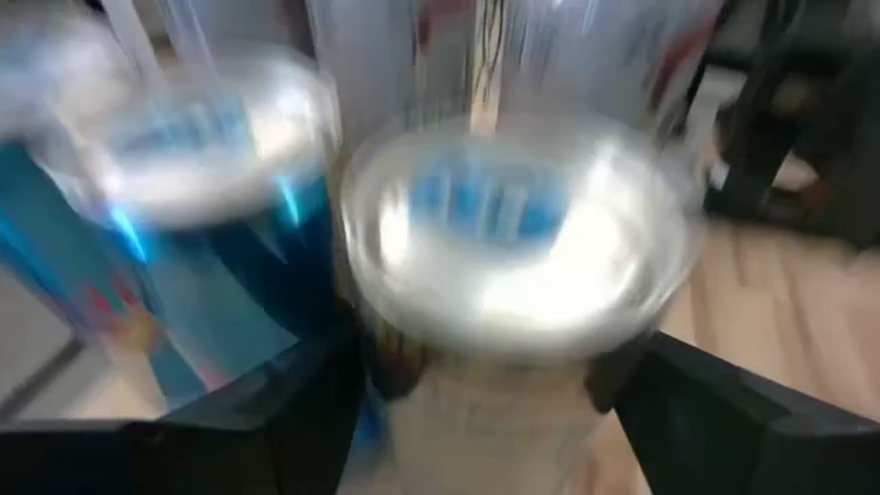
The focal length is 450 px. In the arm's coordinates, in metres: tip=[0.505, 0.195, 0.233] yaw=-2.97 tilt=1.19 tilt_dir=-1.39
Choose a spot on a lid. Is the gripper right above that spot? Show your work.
Lid: pixel (516, 248)
Where the gripper would land: (485, 329)
Error right in the picture ≈ 0.004 m
Error up in the picture ≈ -0.005 m, after correcting for the viewing angle (in raw pixels, the point is above the landing spot)
Picture right, in the arm's axes = (cos(yaw), sin(yaw)) = (cos(-2.97), sin(-2.97)) = (-0.985, -0.171)
Picture up, in the arm's axes = (-sin(yaw), cos(yaw)) = (0.171, -0.985)
Move = error right · picture right + error up · picture up = 0.004 · (-0.985, -0.171) + (-0.005) · (0.171, -0.985) = (-0.005, 0.004) m
New position = tip + move = (0.505, 0.195) + (-0.005, 0.004) = (0.500, 0.199) m
Length of the move = √((-0.005)² + 0.004²) = 0.006 m
Lined up (within 0.02 m)? 0.006 < 0.02, so yes
